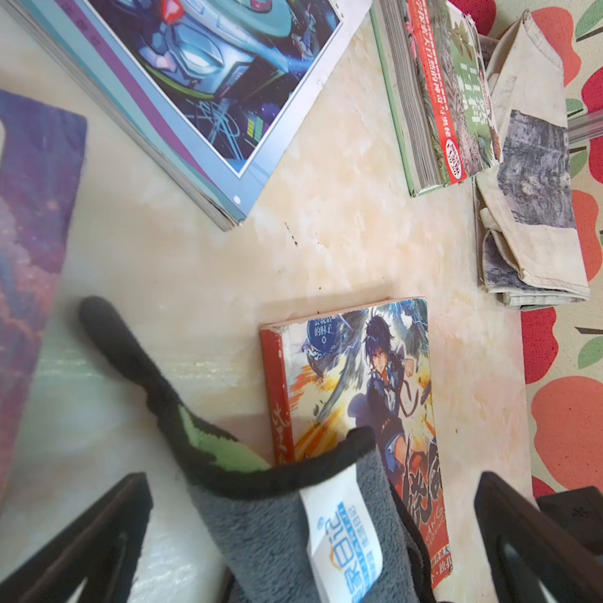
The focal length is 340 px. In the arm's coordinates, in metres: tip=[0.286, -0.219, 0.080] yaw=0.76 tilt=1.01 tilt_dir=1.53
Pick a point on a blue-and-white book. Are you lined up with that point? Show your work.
Blue-and-white book: pixel (206, 74)
Going straight down, the gripper lands at: (190, 445)
Gap right in the image ≈ -0.005 m, ignoring height (the point only appears right of the landing spot because of the viewpoint)
Gap up in the image ≈ 0.154 m
Image right, in the arm's axes = (cos(yaw), sin(yaw)) = (cos(0.76), sin(0.76)) = (0.725, 0.689)
Image up, in the arm's axes = (-sin(yaw), cos(yaw)) = (-0.689, 0.725)
Move = gap right × image right + gap up × image up = -0.005 × (0.725, 0.689) + 0.154 × (-0.689, 0.725) = (-0.110, 0.108) m
New position = tip + move = (0.286, -0.219) + (-0.110, 0.108) = (0.176, -0.111) m
Length of the move = √((-0.110)² + 0.108²) = 0.154 m
Lined up (within 0.02 m)? 0.154 ≥ 0.02, so no
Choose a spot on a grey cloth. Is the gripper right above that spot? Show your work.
Grey cloth: pixel (270, 566)
Going straight down, the gripper lands at: (190, 445)
Gap right in the image ≈ 0.002 m
Gap up in the image ≈ -0.027 m
Image right, in the arm's axes = (cos(yaw), sin(yaw)) = (cos(0.76), sin(0.76)) = (0.725, 0.689)
Image up, in the arm's axes = (-sin(yaw), cos(yaw)) = (-0.689, 0.725)
Move = gap right × image right + gap up × image up = 0.002 × (0.725, 0.689) + (-0.027) × (-0.689, 0.725) = (0.020, -0.018) m
New position = tip + move = (0.286, -0.219) + (0.020, -0.018) = (0.306, -0.237) m
Length of the move = √(0.020² + (-0.018)²) = 0.027 m
Lined up (within 0.02 m)? 0.027 ≥ 0.02, so no
